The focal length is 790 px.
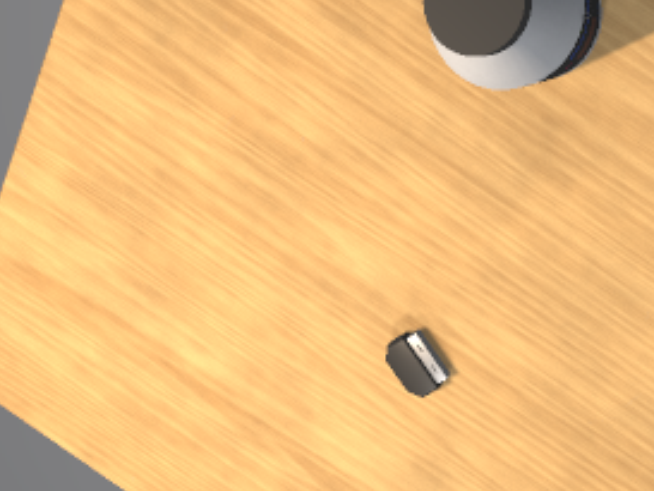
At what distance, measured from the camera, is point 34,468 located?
1.675 metres

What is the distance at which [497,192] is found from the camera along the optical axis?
1.276 ft

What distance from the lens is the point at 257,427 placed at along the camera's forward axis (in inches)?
18.81

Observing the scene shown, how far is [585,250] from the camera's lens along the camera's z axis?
37.8 cm

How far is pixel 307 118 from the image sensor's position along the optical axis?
420mm
